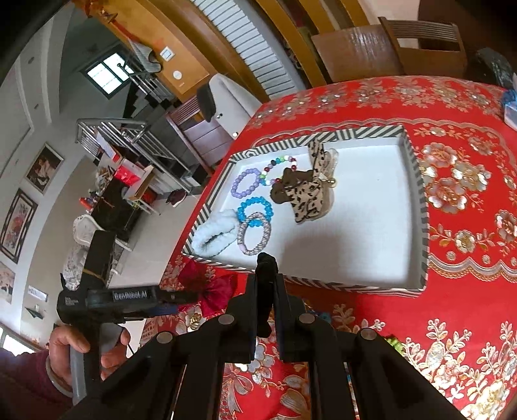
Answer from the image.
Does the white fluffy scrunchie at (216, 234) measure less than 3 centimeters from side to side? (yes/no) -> No
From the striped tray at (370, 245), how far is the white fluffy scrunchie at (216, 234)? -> Approx. 20.9 centimeters
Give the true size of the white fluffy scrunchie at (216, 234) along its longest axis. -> Approx. 8.3 centimeters
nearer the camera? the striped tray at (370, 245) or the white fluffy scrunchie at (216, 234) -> The striped tray
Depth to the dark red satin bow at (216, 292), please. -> Approx. 26.3 centimeters
